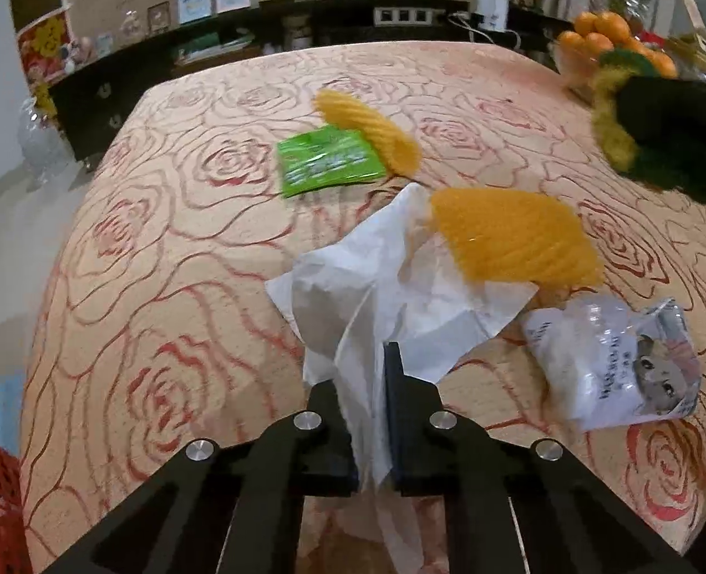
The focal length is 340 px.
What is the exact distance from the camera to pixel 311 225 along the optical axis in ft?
0.586

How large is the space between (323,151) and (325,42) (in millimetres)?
1157

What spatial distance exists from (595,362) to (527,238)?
0.063m

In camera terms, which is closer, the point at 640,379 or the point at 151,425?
the point at 640,379

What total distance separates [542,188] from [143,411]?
257mm

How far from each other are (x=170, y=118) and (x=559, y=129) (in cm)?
40.6

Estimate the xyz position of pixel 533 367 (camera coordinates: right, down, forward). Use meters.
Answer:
(0.073, 0.033, 0.123)

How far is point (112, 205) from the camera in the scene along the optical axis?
20.6 cm

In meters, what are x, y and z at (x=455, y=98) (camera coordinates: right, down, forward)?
(0.101, -0.188, 0.296)

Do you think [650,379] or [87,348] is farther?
[87,348]

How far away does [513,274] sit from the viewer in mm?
131

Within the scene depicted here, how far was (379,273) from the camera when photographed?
0.423 feet

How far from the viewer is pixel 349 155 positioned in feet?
0.610

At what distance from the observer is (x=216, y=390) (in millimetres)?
122

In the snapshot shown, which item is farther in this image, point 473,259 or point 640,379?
point 473,259

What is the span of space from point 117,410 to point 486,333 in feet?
0.522

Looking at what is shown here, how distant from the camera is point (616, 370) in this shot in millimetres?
84

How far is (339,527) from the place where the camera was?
9.1cm

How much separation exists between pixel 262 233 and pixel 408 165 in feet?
0.306

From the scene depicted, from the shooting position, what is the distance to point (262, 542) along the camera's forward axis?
0.148ft

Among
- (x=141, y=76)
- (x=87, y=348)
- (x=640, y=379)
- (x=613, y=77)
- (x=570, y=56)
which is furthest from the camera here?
(x=141, y=76)

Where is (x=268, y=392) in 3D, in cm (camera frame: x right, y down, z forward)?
(-3.2, 4.0, 12.2)

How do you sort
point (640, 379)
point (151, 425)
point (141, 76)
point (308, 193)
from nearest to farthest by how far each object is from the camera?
point (640, 379) → point (151, 425) → point (308, 193) → point (141, 76)
